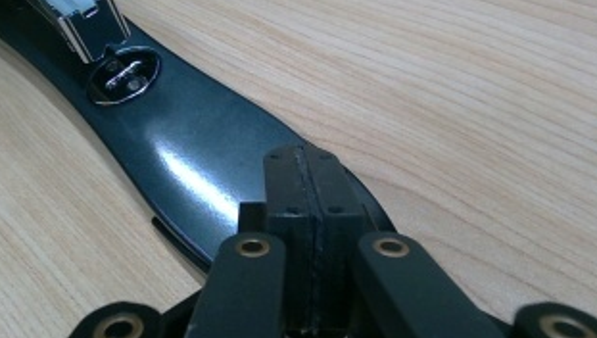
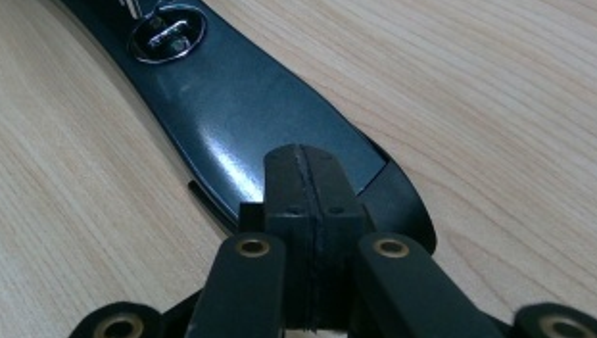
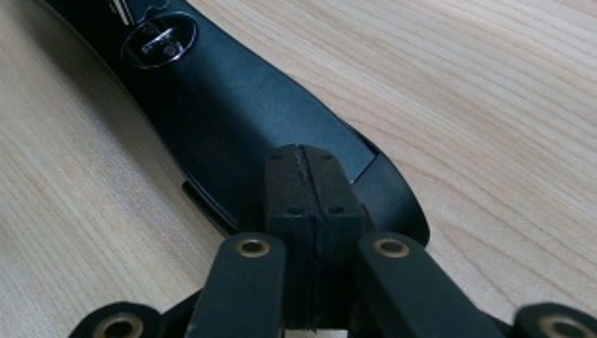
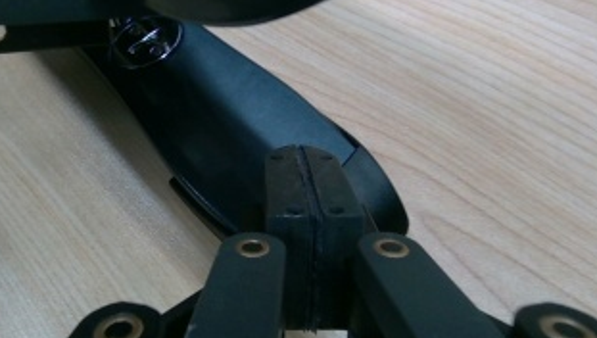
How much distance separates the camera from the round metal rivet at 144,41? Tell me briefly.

14.2 cm.

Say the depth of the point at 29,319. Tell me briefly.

It's about 11.6 cm away.

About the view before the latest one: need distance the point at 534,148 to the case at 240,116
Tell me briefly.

Roughly 9.4 cm in a straight line.

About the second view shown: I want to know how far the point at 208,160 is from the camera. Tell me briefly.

The depth is 11.9 cm.

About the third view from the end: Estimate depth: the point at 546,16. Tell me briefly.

The depth is 16.7 cm.

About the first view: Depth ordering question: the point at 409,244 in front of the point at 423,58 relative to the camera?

yep

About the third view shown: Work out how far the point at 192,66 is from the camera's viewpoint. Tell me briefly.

I'd say 13.6 cm.

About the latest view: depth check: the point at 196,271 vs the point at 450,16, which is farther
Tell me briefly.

My answer is the point at 450,16.

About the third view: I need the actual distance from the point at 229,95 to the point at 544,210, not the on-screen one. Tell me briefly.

That's roughly 10.0 cm.

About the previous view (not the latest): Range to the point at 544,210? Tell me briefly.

Close to 12.9 cm.

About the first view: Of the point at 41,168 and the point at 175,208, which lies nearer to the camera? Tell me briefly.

The point at 175,208 is nearer the lens.

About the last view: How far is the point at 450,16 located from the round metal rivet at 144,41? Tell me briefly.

Looks like 11.7 cm.

